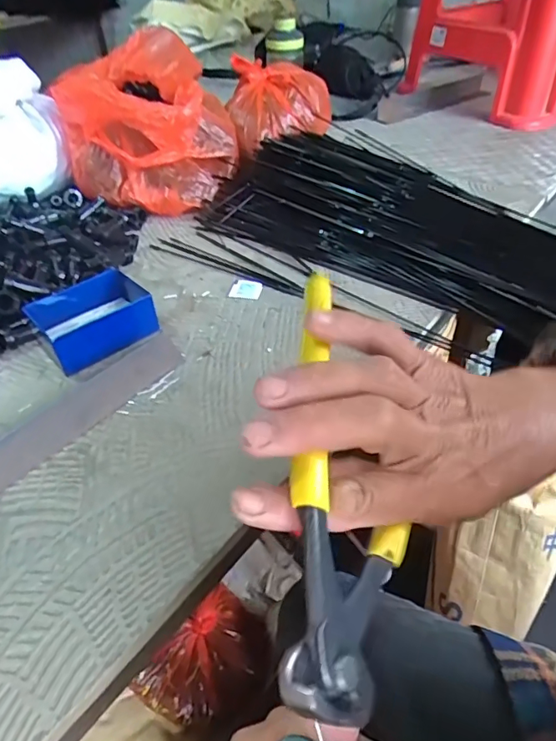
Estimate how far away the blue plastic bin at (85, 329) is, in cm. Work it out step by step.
Endpoints: (49, 344), (149, 292)
Physical span: about 11.7 cm
Span in the image = sqrt((149 - 49)^2 + (344 - 292)^2) = 113 px
Focal length: about 490 px
Depth = focal length * physical span / span in the image = 490 * 11.7 / 113 = 50.7 cm
